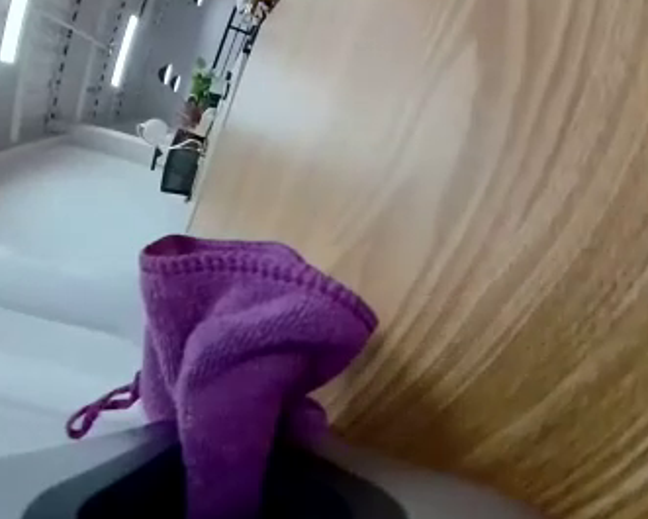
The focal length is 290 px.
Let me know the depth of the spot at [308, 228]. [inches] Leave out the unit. 6.6
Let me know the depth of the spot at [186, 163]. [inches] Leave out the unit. 70.1
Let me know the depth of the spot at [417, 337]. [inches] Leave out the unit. 3.5
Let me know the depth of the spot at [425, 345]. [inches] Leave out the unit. 3.3
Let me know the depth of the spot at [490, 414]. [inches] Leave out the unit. 2.5
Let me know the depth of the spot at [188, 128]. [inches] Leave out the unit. 64.5
